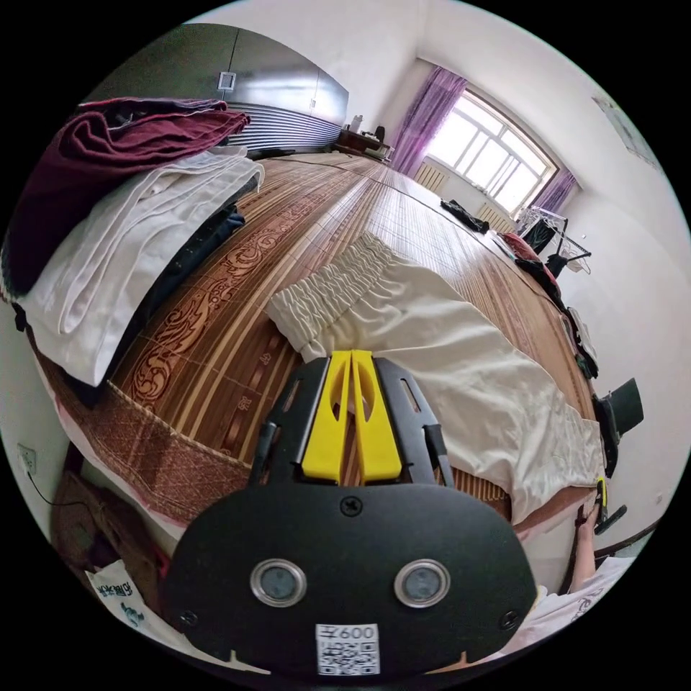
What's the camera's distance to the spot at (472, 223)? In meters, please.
1.75 metres

